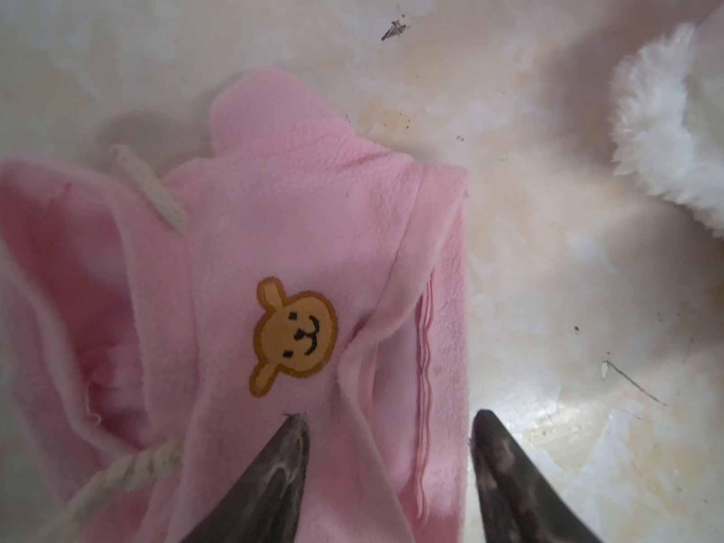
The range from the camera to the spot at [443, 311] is 12.9 centimetres.
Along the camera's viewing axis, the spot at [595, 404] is 13.1 centimetres out.
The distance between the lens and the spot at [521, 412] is 13.2 centimetres.
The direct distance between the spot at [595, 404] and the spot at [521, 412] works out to 3.5 centimetres.
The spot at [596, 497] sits 13.0 centimetres from the camera.
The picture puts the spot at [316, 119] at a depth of 11.7 centimetres.
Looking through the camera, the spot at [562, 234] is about 13.4 centimetres away.
